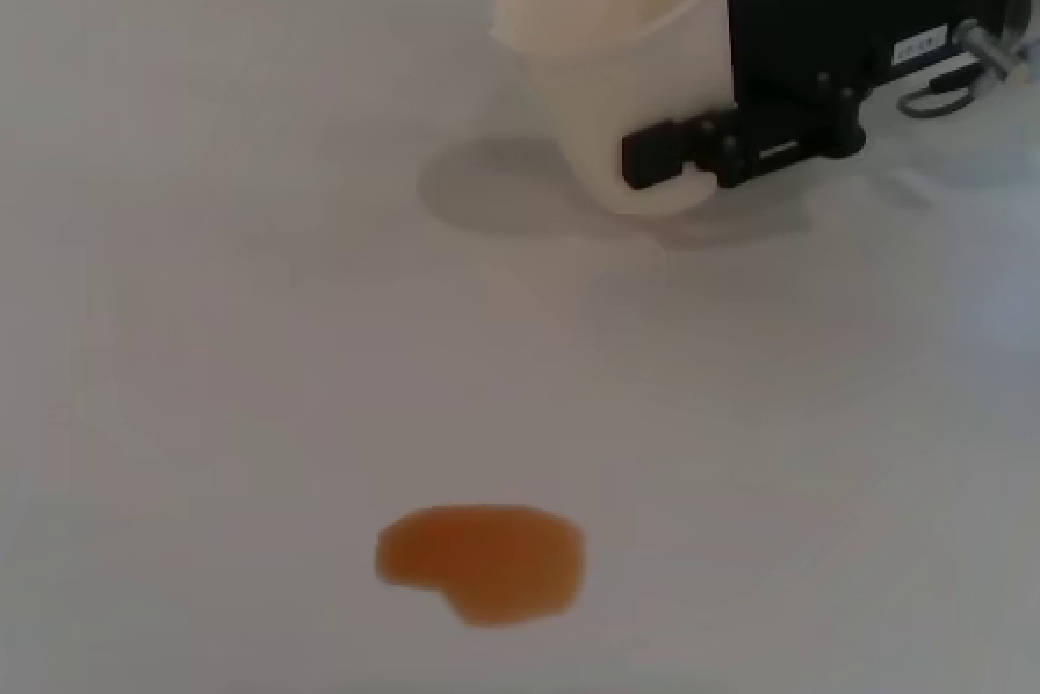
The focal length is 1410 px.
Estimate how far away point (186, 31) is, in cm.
56.5
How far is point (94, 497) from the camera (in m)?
0.342
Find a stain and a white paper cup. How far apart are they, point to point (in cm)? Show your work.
Stain: pixel (504, 567), depth ≈ 33.4 cm
White paper cup: pixel (614, 17), depth ≈ 44.8 cm
Difference across the image ≈ 14.5 cm
Depth difference = 44.8 − 33.4 = 11.4 cm
Straight-line distance = √(difference across the image² + depth difference²) = √(14.5² + 11.4²) = 18.4 cm
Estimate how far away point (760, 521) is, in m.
0.355
